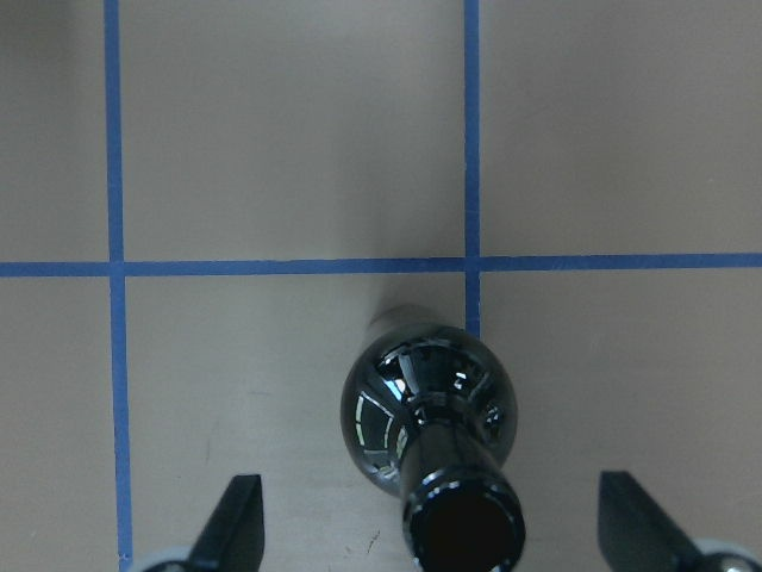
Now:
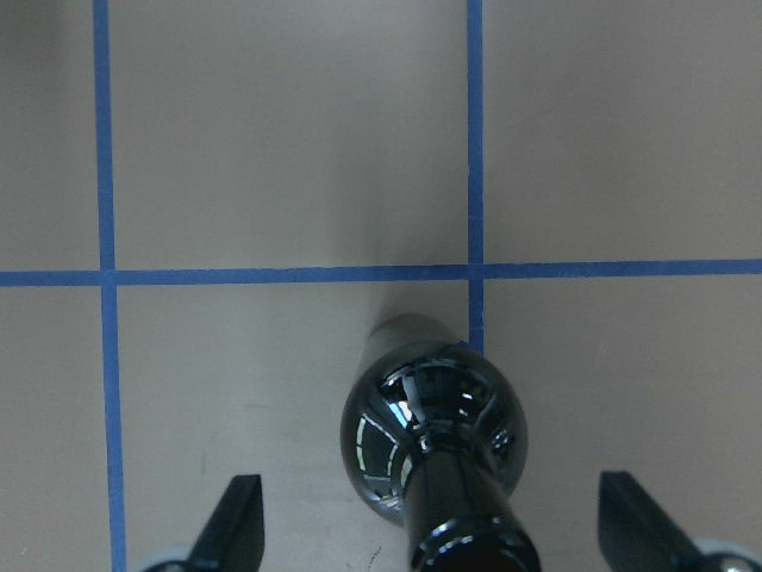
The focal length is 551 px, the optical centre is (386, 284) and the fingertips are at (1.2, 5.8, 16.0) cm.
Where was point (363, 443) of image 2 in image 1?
[362, 420]
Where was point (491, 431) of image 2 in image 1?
[482, 408]
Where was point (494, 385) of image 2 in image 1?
[487, 366]
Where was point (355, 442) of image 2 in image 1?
[354, 419]
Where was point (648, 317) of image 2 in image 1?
[641, 309]
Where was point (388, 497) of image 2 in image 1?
[386, 468]
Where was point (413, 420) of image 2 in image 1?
[408, 392]
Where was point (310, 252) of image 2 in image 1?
[311, 244]
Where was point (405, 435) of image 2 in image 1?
[400, 407]
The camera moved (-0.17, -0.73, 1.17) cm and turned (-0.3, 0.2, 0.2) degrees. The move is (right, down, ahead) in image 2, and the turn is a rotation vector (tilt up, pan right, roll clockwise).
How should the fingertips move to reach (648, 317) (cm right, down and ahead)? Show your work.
Match in image 1: (641, 309)
Lens distortion: small
Corrected for the turn = (641, 309) rotated by (0.3, -0.2, -0.2) degrees = (639, 305)
Parallax in y = 305 - 317 = -12 px
Pixels from centre = 305 - 284 = 21 px
Depth = (focal length * move down - pixels from centre * move ahead) / parallax = (551 * (-0.73) - 21 * 1.17) / (-12) = (-402.23 - 24.57) / (-12) = -426.8 / (-12) = 35.6 cm
Right of the camera = (x - centre x) * depth / focal length = (648 - 386) * 35.6 / 551 = 16.9 cm
Down from the camera = (y - centre y) * depth / focal length = (317 - 284) * 35.6 / 551 = 2.1 cm
From the fingertips = (right, down, depth) - fingertips = (16.9, 2.1, 35.6) - (1.2, 5.8, 16.0) = (15.7, -3.7, 19.6) cm
Is that point where the fingertips would close? no
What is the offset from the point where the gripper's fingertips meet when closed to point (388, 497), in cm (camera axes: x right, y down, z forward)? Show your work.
Match in image 1: (386, 468)
Lens distortion: small
Corrected for the turn = (386, 468) rotated by (0.3, -0.2, -0.2) degrees = (385, 465)
Parallax in y = 465 - 497 = -32 px
Pixels from centre = 465 - 284 = 181 px
Depth = (focal length * move down - pixels from centre * move ahead) / parallax = (551 * (-0.73) - 181 * 1.17) / (-32) = (-402.23 - 211.77) / (-32) = -614 / (-32) = 19.2 cm
Right of the camera = (x - centre x) * depth / focal length = (388 - 386) * 19.2 / 551 = 0.1 cm
Down from the camera = (y - centre y) * depth / focal length = (497 - 284) * 19.2 / 551 = 7.4 cm
From the fingertips = (right, down, depth) - fingertips = (0.1, 7.4, 19.2) - (1.2, 5.8, 16.0) = (-1.1, 1.6, 3.2) cm
Is that point where the fingertips would close? no
